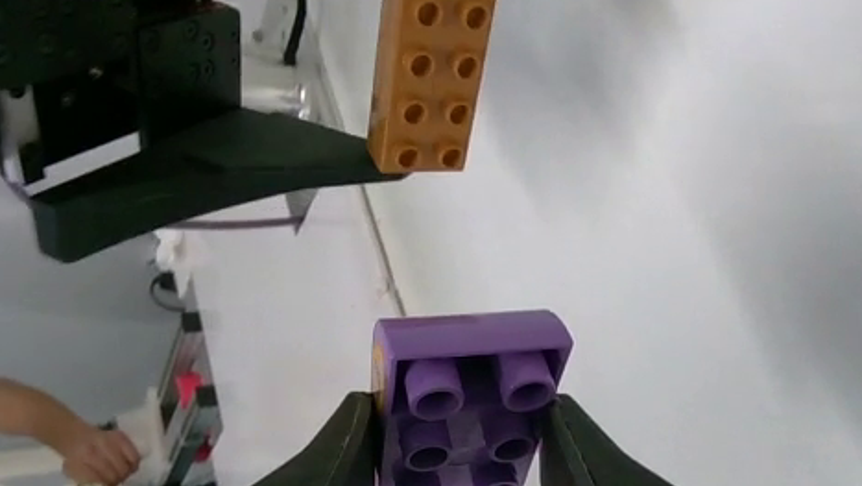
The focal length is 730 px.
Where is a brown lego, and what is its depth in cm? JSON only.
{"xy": [434, 21], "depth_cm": 22.4}
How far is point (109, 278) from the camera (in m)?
1.484
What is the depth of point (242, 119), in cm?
27.7
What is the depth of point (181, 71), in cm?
25.0
